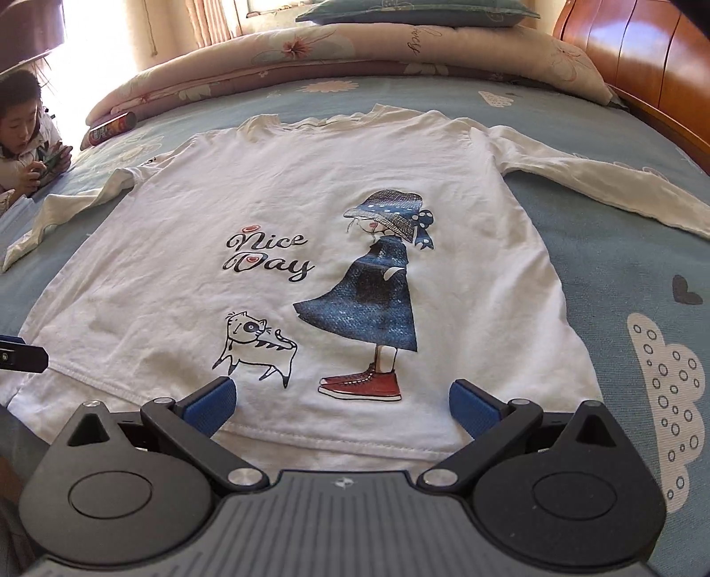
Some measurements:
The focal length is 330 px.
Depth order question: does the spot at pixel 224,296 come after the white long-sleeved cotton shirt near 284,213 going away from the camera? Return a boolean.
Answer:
False
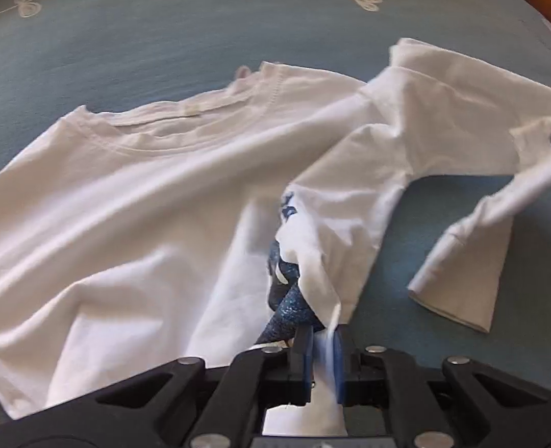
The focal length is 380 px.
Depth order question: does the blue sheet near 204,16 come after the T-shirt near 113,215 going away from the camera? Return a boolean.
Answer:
True
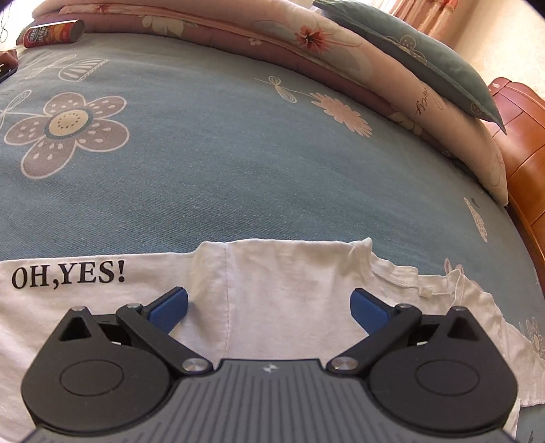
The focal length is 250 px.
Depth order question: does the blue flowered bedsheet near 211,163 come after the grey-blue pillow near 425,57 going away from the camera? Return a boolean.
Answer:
False
